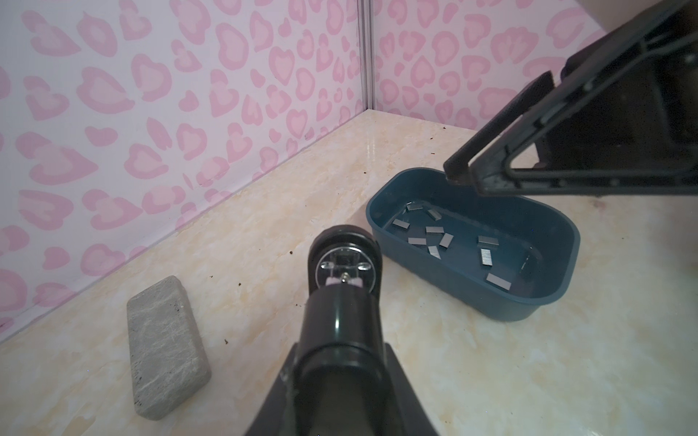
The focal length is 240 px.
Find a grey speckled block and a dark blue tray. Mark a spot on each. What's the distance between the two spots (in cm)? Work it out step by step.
Grey speckled block: pixel (171, 368), depth ≈ 27.0 cm
Dark blue tray: pixel (534, 256), depth ≈ 34.2 cm
Gap across the image ≈ 47.2 cm
Depth gap = 34.2 - 27.0 = 7.2 cm
Distance = sqrt(gap across the image^2 + depth gap^2) = sqrt(47.2^2 + 7.2^2) = 47.7 cm
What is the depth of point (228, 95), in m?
0.512
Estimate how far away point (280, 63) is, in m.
0.571
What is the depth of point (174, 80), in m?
0.437
